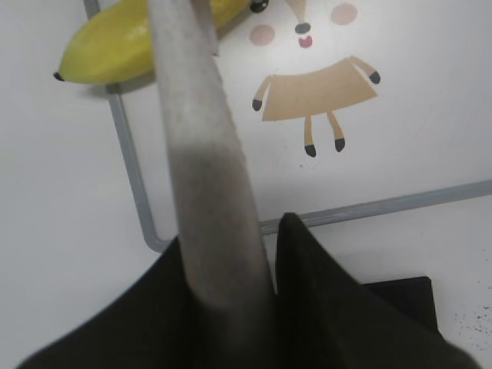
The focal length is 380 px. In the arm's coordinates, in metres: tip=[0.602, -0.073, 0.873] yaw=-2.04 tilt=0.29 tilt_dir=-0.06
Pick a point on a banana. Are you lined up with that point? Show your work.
Banana: pixel (110, 50)
Where the gripper would land: (243, 249)
Error right in the picture ≈ -0.070 m
Error up in the picture ≈ 0.072 m
Picture right, in the arm's axes = (cos(yaw), sin(yaw)) = (cos(-2.04), sin(-2.04)) = (-0.452, -0.892)
Picture up, in the arm's axes = (-sin(yaw), cos(yaw)) = (0.892, -0.452)
Move = error right × picture right + error up × picture up = -0.070 × (-0.452, -0.892) + 0.072 × (0.892, -0.452) = (0.096, 0.030) m
Goal = tip + move = (0.602, -0.073) + (0.096, 0.030) = (0.698, -0.043) m
Length of the move = √(0.096² + 0.030²) = 0.101 m
Lined up (within 0.02 m)? 0.101 ≥ 0.02, so no
